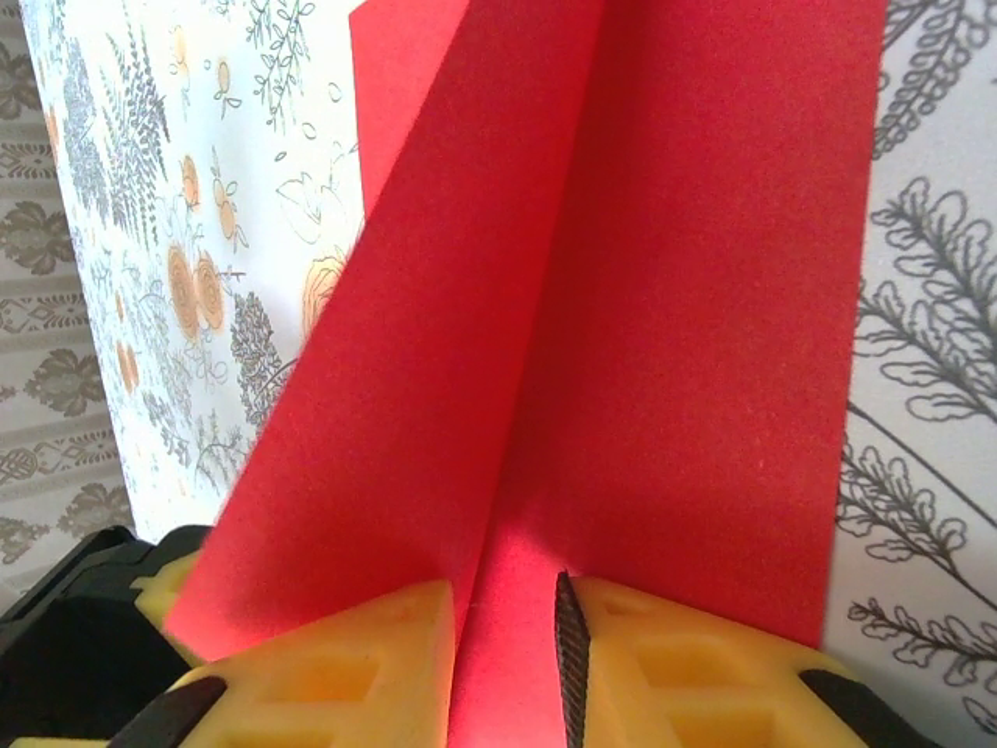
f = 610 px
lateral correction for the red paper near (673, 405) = right
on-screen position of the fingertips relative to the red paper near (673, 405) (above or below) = below
